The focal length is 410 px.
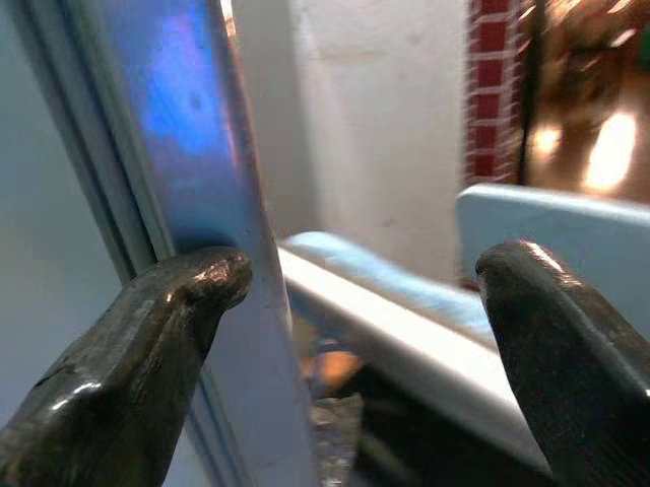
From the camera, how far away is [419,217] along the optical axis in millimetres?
896

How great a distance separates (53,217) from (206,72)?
4.9cm

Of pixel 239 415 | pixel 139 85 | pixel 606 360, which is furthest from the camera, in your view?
pixel 239 415

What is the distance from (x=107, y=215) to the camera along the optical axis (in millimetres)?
95

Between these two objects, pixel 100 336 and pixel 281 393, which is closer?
pixel 100 336

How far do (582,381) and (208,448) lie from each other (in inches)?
4.49

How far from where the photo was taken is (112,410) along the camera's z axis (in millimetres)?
58

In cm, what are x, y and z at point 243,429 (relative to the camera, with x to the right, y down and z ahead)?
(-2.6, 6.4, 13.6)

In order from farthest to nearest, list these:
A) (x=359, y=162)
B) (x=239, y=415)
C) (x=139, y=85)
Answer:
(x=359, y=162) > (x=239, y=415) > (x=139, y=85)

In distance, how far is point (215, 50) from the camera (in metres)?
0.088

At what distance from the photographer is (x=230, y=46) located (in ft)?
0.302

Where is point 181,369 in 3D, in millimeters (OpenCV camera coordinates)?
(-24, 23, 71)

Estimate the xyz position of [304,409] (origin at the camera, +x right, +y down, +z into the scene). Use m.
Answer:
(-0.006, 0.063, 0.150)

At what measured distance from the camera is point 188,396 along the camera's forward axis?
73 millimetres

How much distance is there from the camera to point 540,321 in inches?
2.90

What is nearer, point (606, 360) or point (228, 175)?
point (606, 360)

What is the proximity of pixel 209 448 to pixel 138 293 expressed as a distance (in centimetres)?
8.7

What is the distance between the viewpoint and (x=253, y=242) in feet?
0.353

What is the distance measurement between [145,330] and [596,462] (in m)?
0.074

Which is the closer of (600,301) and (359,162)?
(600,301)

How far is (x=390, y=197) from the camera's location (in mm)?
909
